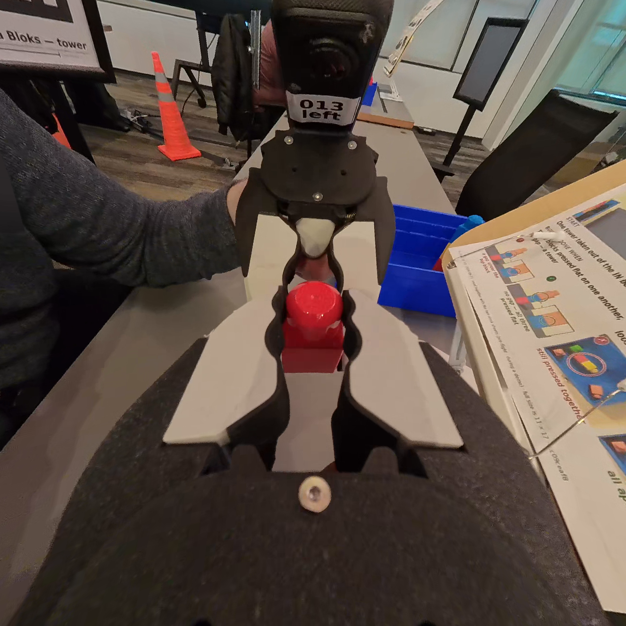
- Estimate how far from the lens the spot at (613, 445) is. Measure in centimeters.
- 14.8 centimeters
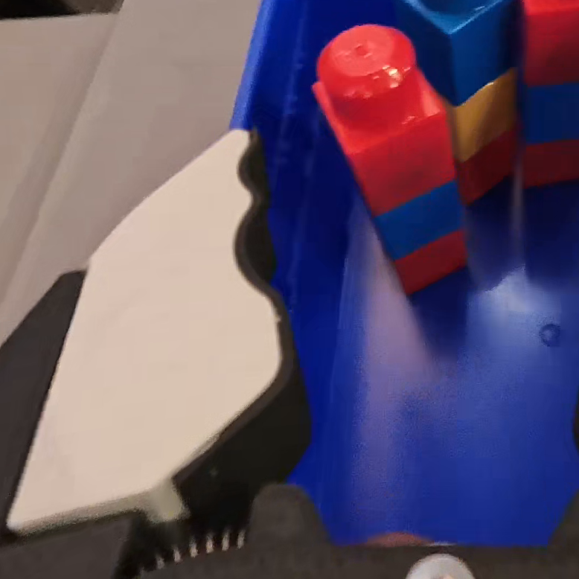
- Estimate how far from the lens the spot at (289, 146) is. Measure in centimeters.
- 22.9 centimeters
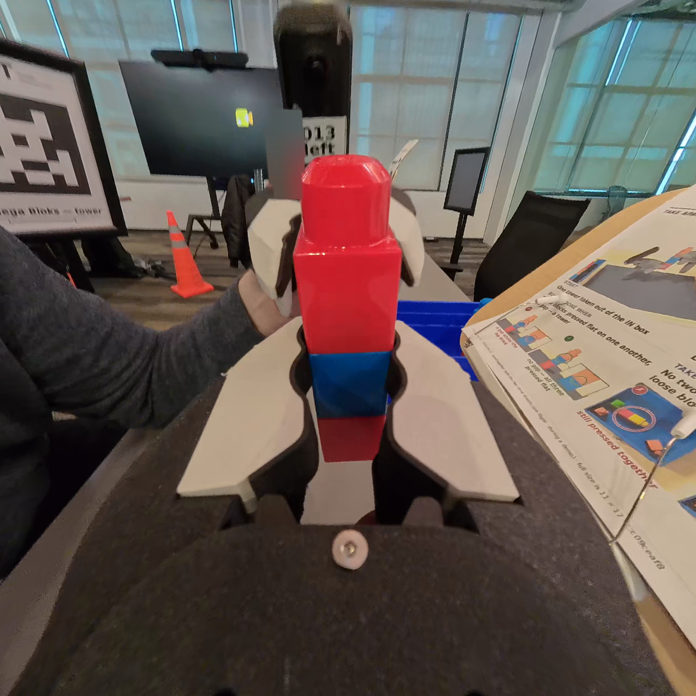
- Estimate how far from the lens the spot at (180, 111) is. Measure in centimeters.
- 304.4 centimeters
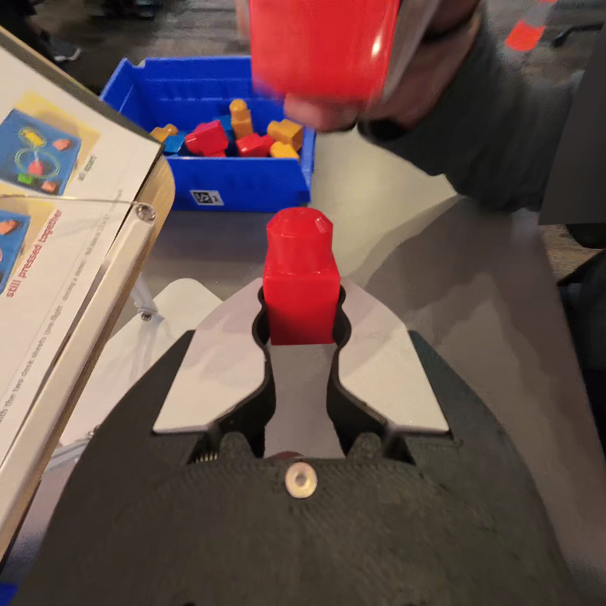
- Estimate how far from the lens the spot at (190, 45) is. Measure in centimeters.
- 195.2 centimeters
